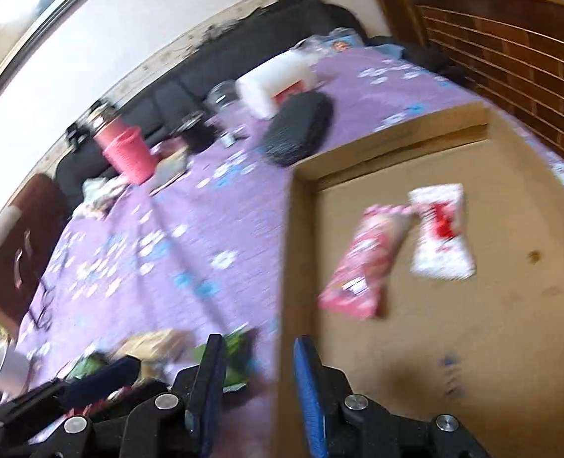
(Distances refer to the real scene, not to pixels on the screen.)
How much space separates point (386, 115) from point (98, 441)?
15.16 inches

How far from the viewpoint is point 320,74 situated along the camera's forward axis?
1.708 ft

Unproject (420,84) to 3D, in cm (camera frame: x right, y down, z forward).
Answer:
(19.0, -19.9, 35.4)

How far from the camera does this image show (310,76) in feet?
1.504

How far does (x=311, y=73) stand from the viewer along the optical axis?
1.501 ft

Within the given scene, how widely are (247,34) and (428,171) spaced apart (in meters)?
1.374

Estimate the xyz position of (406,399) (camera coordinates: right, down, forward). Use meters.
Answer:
(0.073, 0.094, 0.143)

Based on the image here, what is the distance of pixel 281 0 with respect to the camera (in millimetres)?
1248

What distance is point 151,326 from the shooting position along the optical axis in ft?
0.929

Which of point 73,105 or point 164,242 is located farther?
point 73,105

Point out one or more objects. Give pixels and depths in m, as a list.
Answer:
- pink packet [361,264]: 0.198 m
- white-and-red packet [441,234]: 0.189 m

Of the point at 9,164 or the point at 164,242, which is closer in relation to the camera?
the point at 164,242

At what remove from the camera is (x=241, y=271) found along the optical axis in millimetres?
279

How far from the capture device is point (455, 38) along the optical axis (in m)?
0.803

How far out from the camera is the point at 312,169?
0.946 feet

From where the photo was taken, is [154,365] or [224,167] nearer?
[154,365]

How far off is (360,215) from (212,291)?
0.151 m

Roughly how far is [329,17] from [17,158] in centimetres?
205.4
